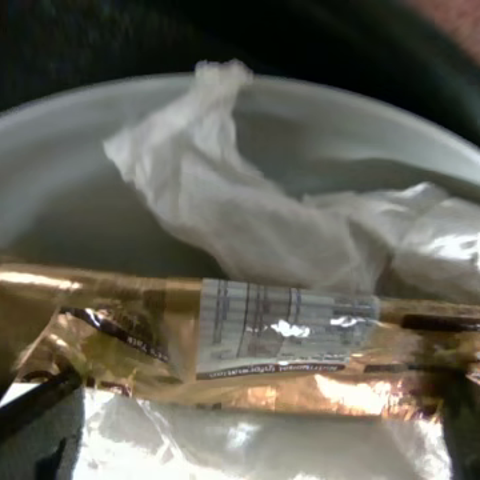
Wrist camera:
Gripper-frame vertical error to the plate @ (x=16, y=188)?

4.4 cm up

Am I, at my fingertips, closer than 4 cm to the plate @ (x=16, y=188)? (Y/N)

N

